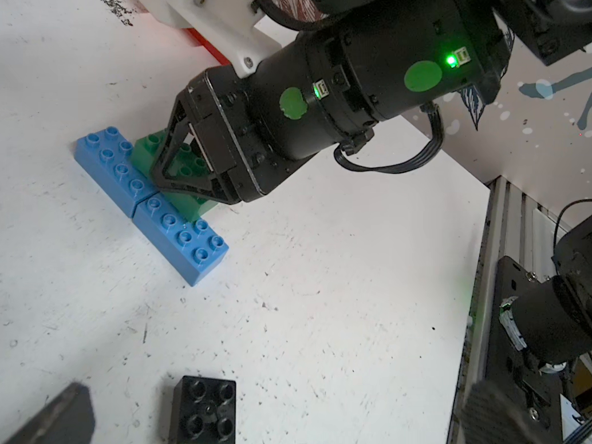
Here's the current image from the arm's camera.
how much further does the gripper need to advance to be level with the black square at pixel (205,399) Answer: About 7.5 cm
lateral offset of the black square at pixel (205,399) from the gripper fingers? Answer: 3.9 cm to the left
